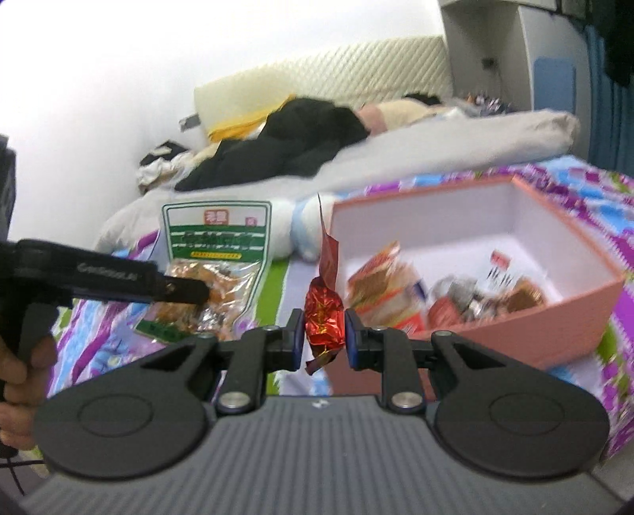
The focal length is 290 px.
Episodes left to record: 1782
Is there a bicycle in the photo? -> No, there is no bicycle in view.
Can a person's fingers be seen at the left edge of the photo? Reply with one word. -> Yes
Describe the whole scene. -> A black gripper holds a small red shiny packet in front of a bed or similar surface with a colourful patterned cover. An open pink box with wrapped items inside sits on the right, and a clear packet with a green and white label is on the left. Behind them are a pale quilted headboard, rumpled bedding and some dark clothing.
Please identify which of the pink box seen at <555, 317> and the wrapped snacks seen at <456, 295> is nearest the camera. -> pink box
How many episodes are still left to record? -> 1782 episodes
